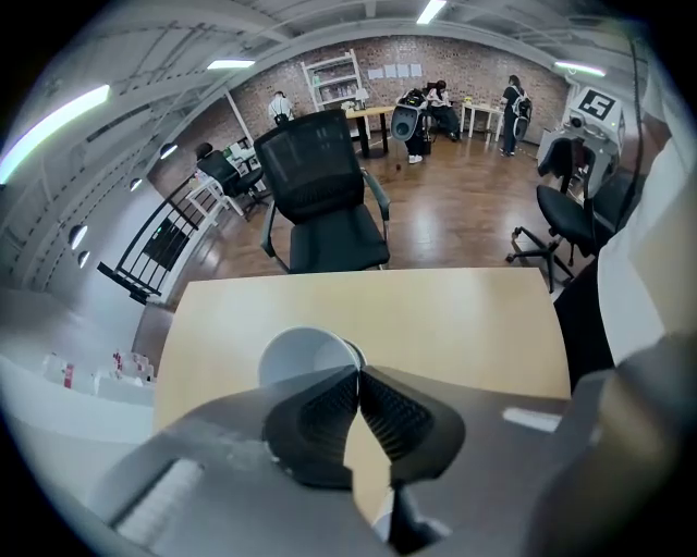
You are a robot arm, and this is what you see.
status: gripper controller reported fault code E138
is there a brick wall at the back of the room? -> yes, there is
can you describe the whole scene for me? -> a gripper is reaching over a light wooden table with a pale round cup or bowl on it, and a black mesh office chair sits on the far side. behind that is a big room with a shiny wooden floor, a brick wall, some tables and shelves, and a few people in the background. long bright lights hang from the white ceiling.
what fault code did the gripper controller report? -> it reported fault code E138.
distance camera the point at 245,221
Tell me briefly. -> The camera depth at the point at 245,221 is 2.10m.
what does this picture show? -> it's a wide fisheye view of a gripper over a light wooden table in an office-like room with chairs and people further back.
